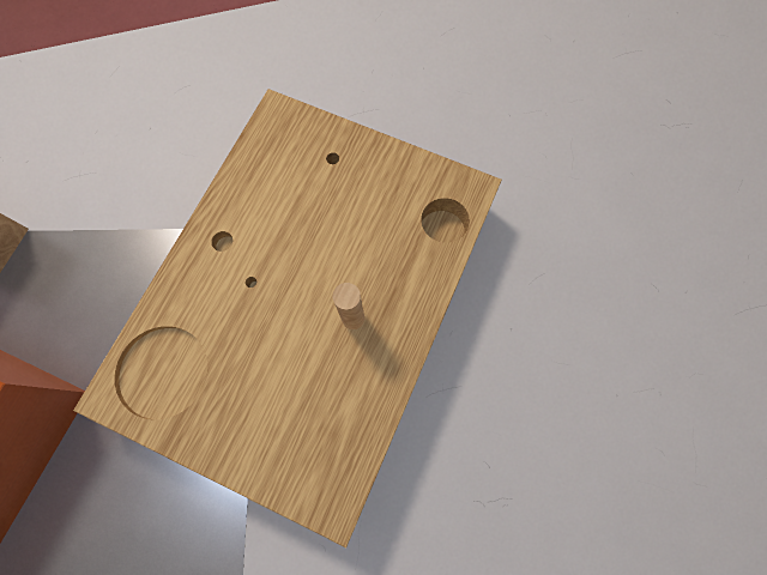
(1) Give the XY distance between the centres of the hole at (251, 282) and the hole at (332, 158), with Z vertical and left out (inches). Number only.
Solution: 3.4
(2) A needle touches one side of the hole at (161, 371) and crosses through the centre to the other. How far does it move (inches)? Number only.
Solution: 1.9
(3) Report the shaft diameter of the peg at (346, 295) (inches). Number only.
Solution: 0.5
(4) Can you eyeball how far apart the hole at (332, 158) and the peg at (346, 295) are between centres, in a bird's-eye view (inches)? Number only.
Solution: 3.8
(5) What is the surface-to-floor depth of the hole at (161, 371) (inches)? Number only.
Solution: 0.2
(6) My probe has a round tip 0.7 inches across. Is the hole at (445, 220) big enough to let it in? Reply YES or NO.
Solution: YES.
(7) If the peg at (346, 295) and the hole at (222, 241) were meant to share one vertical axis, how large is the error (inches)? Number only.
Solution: 3.3
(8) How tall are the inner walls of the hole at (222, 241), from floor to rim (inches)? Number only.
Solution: 0.3
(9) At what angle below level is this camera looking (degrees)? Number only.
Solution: 74
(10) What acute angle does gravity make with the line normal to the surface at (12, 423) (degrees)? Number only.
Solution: 90
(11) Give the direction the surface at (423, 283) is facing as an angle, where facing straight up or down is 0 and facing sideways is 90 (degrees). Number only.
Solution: 0
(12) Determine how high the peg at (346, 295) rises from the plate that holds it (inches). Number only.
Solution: 1.8
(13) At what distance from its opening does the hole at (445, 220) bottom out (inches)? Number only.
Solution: 0.7
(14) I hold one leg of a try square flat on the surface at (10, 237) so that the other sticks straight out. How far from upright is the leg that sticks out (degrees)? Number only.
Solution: 90
